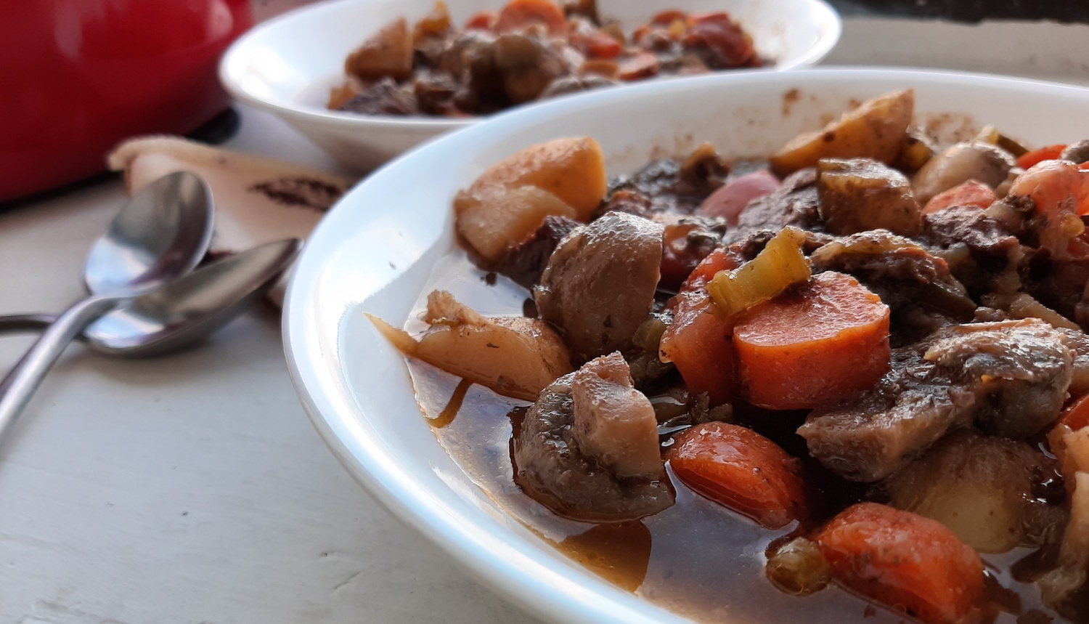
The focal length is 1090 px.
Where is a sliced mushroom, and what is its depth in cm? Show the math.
Pixel: (602, 283)
Edges: (568, 345), (638, 217)
Size in the image = √((638 - 568)² + (345 - 217)²) = 146 px
Actual size ≈ 2.8 cm
Depth = focal length · actual size / size in the image = 1090 · 2.8 / 146 = 20.9 cm
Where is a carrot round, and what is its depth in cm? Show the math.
Pixel: (812, 344)
Edges: (740, 375), (888, 312)
Size in the image = √((888 - 740)² + (375 - 312)²) = 161 px
Actual size ≈ 2.6 cm
Depth = focal length · actual size / size in the image = 1090 · 2.6 / 161 = 17.6 cm
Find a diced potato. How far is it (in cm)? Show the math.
Pixel: (486, 347)
Edges: (370, 317), (570, 369)
Size in the image = √((570 - 370)² + (369 - 317)²) = 207 px
Actual size ≈ 3.9 cm
Depth = focal length · actual size / size in the image = 1090 · 3.9 / 207 = 20.5 cm
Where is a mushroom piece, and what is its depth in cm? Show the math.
Pixel: (592, 447)
Edges: (566, 375), (621, 519)
Size in the image = √((621 - 566)² + (519 - 375)²) = 154 px
Actual size ≈ 2.5 cm
Depth = focal length · actual size / size in the image = 1090 · 2.5 / 154 = 17.7 cm
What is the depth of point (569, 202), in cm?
25.2
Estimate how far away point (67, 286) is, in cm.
30.6
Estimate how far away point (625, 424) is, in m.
0.170
